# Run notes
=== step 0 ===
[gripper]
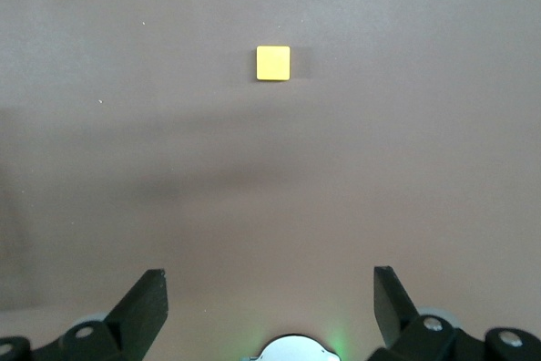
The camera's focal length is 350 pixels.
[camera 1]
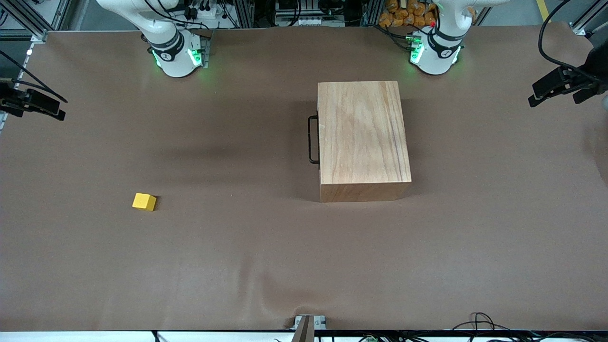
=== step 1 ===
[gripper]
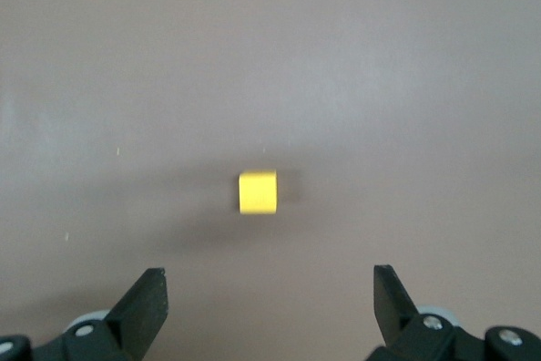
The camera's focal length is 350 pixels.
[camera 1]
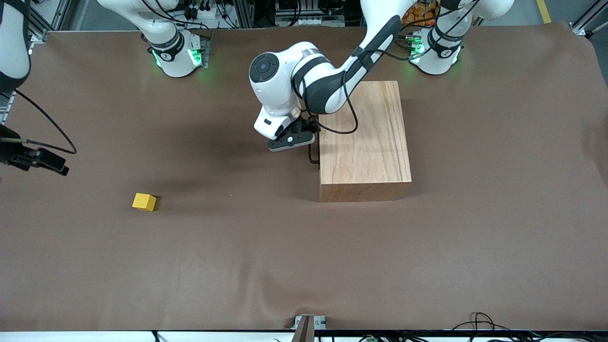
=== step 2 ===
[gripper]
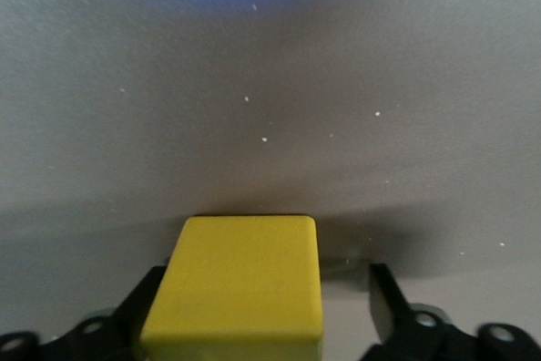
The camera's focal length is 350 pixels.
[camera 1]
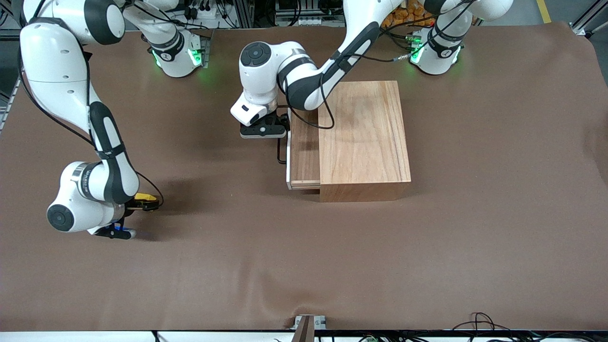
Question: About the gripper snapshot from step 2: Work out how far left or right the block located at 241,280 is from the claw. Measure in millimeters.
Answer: I need to move sideways to line up with the block located at 241,280, and the move is 7 mm left.

